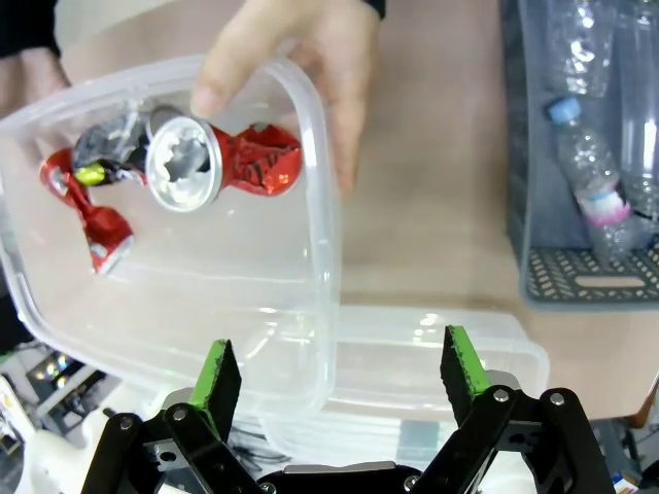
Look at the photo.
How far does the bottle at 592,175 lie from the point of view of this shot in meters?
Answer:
0.293 metres
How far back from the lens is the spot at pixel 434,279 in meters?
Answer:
0.419 metres
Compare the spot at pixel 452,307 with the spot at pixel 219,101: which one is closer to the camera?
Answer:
the spot at pixel 219,101
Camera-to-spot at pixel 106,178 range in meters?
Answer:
0.262 metres
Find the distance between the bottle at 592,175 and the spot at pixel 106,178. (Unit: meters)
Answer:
0.437 metres
